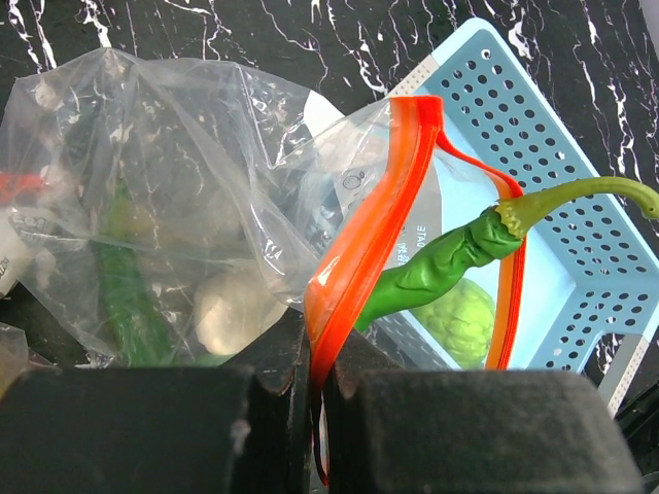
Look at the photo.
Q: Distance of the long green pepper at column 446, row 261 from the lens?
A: 13.6cm
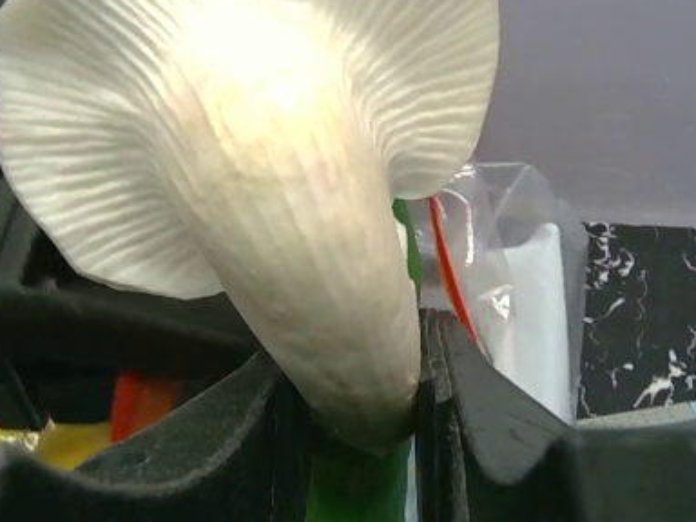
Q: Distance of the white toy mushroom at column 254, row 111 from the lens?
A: 9.1cm
